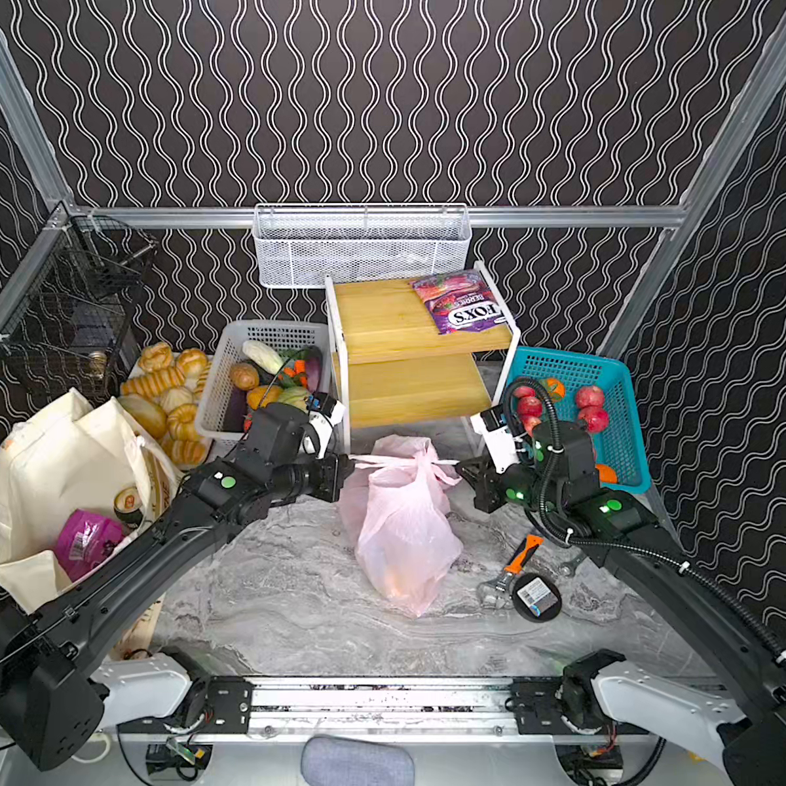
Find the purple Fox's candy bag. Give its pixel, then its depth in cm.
(458, 302), 81.8 cm
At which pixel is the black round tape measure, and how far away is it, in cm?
(537, 599), 84.6 cm
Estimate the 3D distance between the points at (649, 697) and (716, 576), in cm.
44.8
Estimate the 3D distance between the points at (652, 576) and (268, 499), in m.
0.417
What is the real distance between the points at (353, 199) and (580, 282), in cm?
54.1
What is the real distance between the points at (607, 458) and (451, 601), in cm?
46.6
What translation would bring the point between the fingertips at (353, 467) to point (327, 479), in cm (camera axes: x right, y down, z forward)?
-3.8, 0.6, -9.8
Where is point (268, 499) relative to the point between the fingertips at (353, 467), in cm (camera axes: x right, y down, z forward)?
-10.3, 1.6, -19.2
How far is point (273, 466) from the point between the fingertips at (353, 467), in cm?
21.9
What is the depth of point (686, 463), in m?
0.961
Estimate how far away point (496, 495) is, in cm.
70.1
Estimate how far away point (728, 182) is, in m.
0.870
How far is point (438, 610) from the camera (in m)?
0.860
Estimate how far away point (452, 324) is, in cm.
79.8
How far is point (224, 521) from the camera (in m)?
0.517
